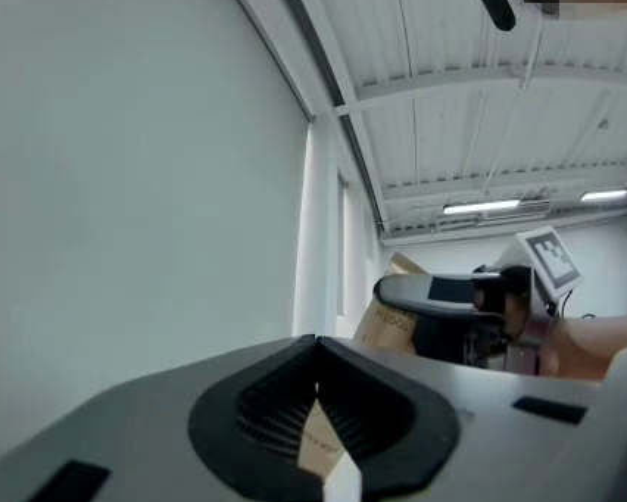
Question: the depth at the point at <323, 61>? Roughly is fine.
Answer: 136 centimeters

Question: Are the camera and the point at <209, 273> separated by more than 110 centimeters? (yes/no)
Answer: no

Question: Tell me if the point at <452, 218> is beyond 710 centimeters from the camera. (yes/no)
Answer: no

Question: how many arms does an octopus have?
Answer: an octopus has eight arms.

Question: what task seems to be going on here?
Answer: someone seems to be using hand-held grippers to handle brown paper-like packages with printing on them.

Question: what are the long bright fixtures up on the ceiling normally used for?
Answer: they're normally used to light up the room.

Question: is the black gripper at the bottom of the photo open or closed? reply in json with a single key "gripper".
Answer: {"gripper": "closed"}

